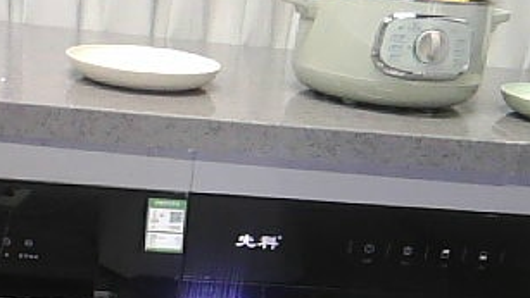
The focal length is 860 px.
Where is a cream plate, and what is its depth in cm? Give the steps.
Location: (154, 76)
Endpoints: (72, 62), (217, 72)
Span in the image = sqrt((217 - 72)^2 + (72 - 62)^2) = 145 px
True span ≈ 17.5 cm
Depth = focal length * true span / span in the image = 860 * 17.5 / 145 = 103.8 cm
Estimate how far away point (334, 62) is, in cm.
104.6
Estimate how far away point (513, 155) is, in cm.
96.7
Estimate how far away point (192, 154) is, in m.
0.950
